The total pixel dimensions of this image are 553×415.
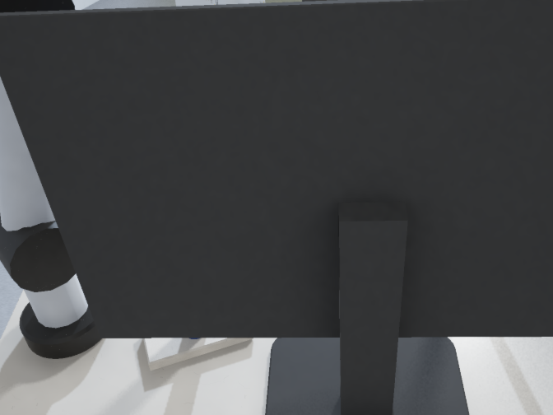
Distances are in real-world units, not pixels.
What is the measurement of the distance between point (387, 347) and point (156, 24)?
0.36 metres

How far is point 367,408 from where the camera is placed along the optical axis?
2.100 feet

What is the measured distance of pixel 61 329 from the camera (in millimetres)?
744

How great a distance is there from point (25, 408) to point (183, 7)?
1.688 ft

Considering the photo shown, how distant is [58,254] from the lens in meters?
0.68

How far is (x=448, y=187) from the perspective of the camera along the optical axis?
489 millimetres

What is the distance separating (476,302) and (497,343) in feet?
0.60

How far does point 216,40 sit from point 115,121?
10.7 cm

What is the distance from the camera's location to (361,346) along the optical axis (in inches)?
22.76

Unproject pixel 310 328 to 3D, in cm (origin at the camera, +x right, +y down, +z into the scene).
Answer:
(3.4, 12.1, 60.6)

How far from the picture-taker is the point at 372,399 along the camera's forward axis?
24.82 inches

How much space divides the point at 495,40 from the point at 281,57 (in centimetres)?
14.8

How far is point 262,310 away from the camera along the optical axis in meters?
0.59

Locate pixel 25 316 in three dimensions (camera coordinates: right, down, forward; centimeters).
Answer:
(-31.3, 13.6, 76.6)

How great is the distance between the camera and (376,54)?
1.388 feet

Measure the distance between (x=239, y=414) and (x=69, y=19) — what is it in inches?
17.68

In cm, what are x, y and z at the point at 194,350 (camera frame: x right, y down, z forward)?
(-9.8, 17.2, 73.1)

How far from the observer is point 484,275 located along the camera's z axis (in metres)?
0.55
